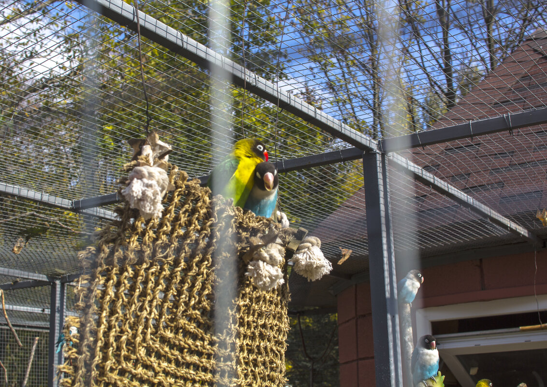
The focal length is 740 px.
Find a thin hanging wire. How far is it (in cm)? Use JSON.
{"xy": [534, 286], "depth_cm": 203.0}
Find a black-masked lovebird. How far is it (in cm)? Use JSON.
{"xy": [237, 170], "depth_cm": 129.1}
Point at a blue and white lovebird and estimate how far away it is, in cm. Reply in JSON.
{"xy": [264, 190], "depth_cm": 127.4}
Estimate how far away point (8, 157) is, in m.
1.661
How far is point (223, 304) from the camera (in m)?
1.139
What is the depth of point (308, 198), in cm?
190.2
